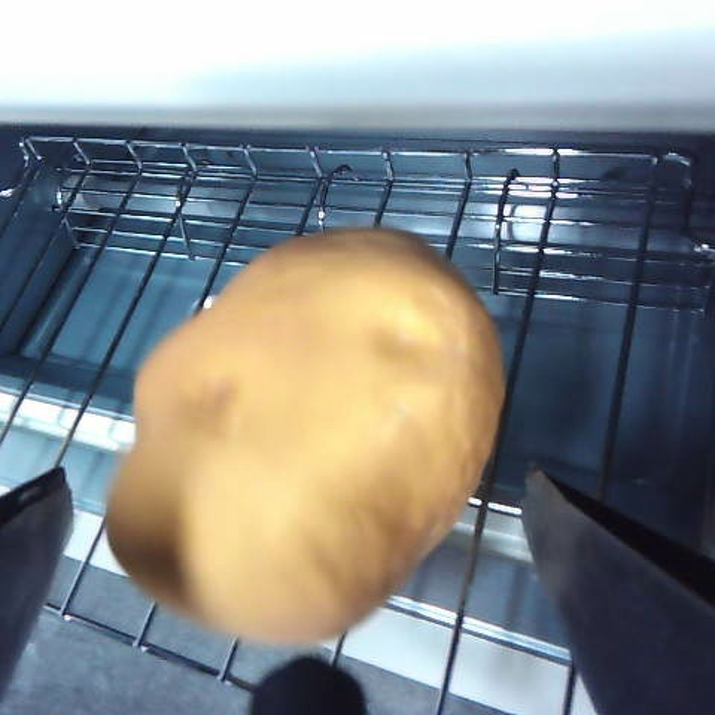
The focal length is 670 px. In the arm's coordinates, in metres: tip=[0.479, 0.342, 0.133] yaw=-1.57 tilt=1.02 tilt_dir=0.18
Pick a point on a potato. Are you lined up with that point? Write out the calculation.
Potato: pixel (310, 434)
Where the gripper would land if lowered vertically: (297, 485)
Error right in the picture ~ 0.011 m
Error up in the picture ~ -0.009 m (measured parallel to the ground, though from here the point appears above the landing spot)
Picture right, in the arm's axes = (cos(yaw), sin(yaw)) = (cos(-1.57), sin(-1.57)) = (0.001, -1.000)
Picture up, in the arm's axes = (-sin(yaw), cos(yaw)) = (1.000, 0.001)
Move = error right * picture right + error up * picture up = 0.011 * (0.001, -1.000) + (-0.009) * (1.000, 0.001) = (-0.009, -0.011) m
New position = tip + move = (0.479, 0.342) + (-0.009, -0.011) = (0.470, 0.331) m
Distance to move = sqrt((-0.009)**2 + (-0.011)**2) = 0.014 m
Lined up (within 0.02 m)? 0.014 < 0.02, so yes
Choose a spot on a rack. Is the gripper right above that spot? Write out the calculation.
Rack: pixel (255, 207)
Where the gripper would land if lowered vertically: (297, 485)
Error right in the picture ~ -0.036 m
Error up in the picture ~ 0.153 m
Picture right, in the arm's axes = (cos(yaw), sin(yaw)) = (cos(-1.57), sin(-1.57)) = (0.001, -1.000)
Picture up, in the arm's axes = (-sin(yaw), cos(yaw)) = (1.000, 0.001)
Move = error right * picture right + error up * picture up = -0.036 * (0.001, -1.000) + 0.153 * (1.000, 0.001) = (0.153, 0.036) m
New position = tip + move = (0.479, 0.342) + (0.153, 0.036) = (0.632, 0.378) m
Distance to move = sqrt(0.153**2 + 0.036**2) = 0.157 m
Lined up (within 0.02 m)? 0.157 >= 0.02, so no
